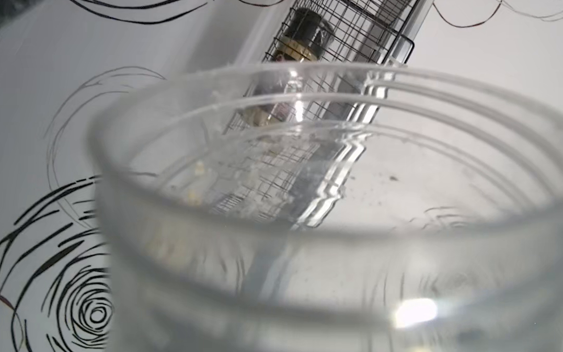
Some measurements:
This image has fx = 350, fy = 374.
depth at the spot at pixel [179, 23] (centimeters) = 46
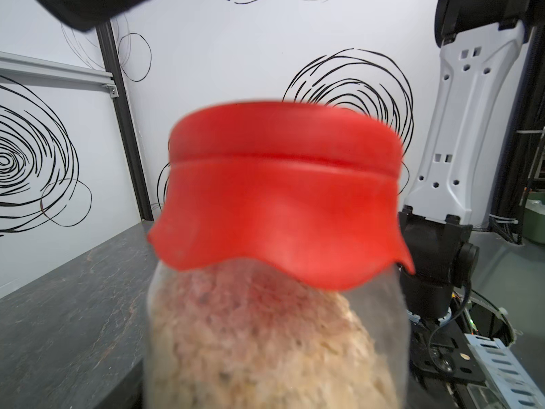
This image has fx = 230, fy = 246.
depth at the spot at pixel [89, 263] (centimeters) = 53
